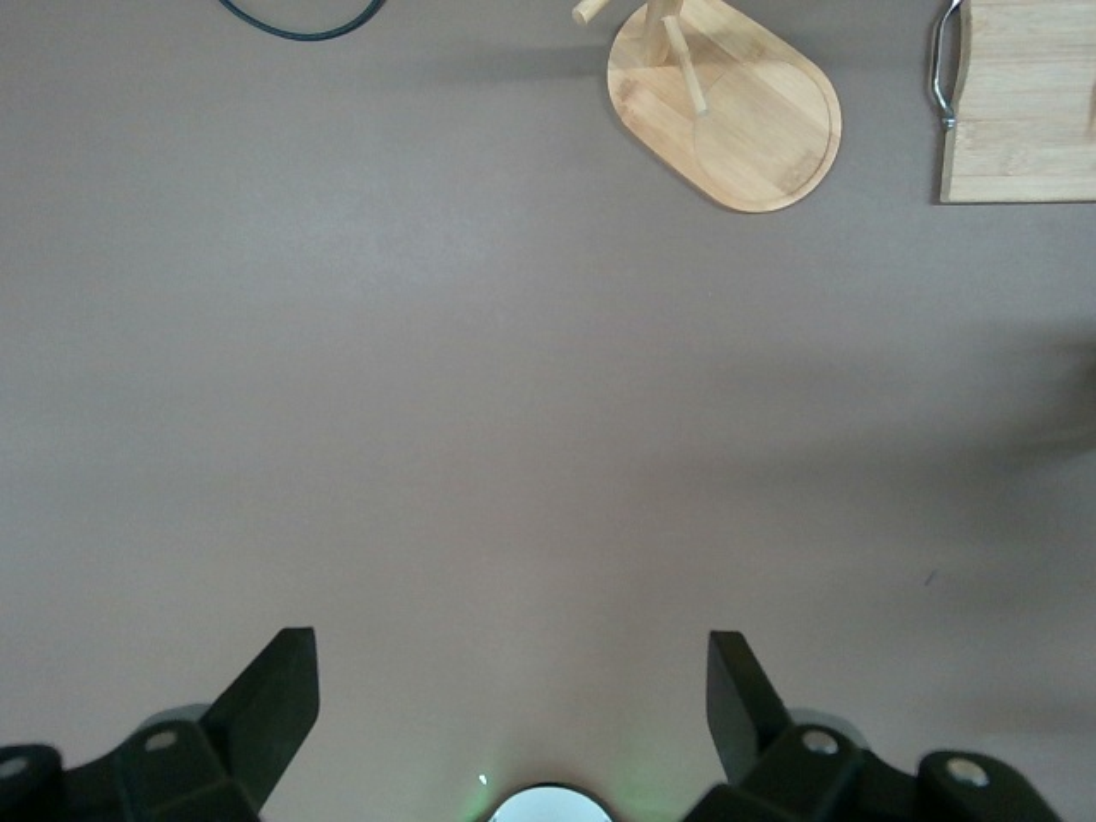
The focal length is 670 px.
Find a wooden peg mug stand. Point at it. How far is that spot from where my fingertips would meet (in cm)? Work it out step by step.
Where the fingertips would meet: pixel (511, 669), depth: about 16.4 cm
Wooden peg mug stand: pixel (740, 112), depth: about 57.7 cm
Forward = object depth - fingertip depth = 57.7 - 16.4 = 41.3 cm
Right of the fingertips: about 17.4 cm
Down from the fingertips: about -33.0 cm
Total distance = sqrt(forward^2 + right^2 + down^2) = sqrt(41.3^2 + 17.4^2 + (-33.0)^2) = 55.7 cm
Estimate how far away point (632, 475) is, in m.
0.654
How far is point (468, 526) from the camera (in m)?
0.673
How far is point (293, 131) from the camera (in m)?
0.610
